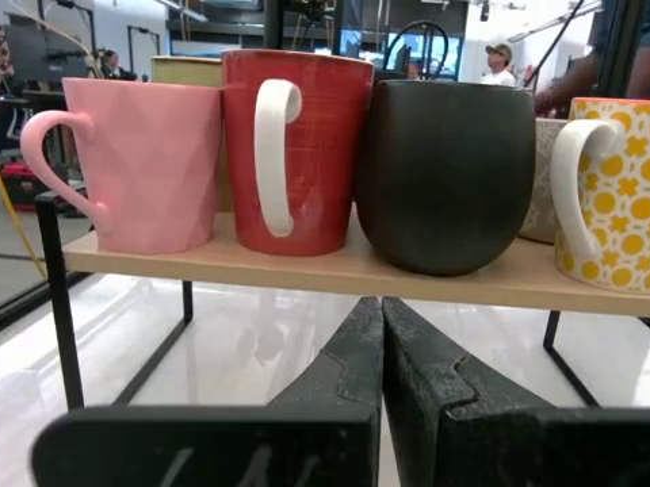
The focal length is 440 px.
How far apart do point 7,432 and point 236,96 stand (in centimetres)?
30.8

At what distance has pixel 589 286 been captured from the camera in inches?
10.49

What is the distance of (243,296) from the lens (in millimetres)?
563

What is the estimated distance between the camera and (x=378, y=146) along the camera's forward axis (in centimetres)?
24.9

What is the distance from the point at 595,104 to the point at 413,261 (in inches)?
5.27

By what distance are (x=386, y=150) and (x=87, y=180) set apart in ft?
0.592

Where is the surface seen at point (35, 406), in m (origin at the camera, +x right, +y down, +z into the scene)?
(-0.238, 0.134, 0.365)

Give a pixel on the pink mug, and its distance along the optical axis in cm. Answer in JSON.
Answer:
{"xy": [149, 163], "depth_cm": 25.9}

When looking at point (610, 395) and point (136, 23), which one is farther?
point (136, 23)

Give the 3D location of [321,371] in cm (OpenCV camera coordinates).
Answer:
(0.0, 2.0, 6.8)

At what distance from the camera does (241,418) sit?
35 millimetres

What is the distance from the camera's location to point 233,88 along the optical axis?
0.848 ft

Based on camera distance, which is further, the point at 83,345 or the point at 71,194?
the point at 83,345

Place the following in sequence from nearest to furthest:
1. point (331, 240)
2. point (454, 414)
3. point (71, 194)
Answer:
point (454, 414)
point (71, 194)
point (331, 240)

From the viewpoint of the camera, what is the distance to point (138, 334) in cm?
46.6

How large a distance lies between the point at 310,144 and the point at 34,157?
147mm

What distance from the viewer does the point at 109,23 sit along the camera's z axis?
4.583m

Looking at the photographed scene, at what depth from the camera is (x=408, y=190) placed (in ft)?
0.786
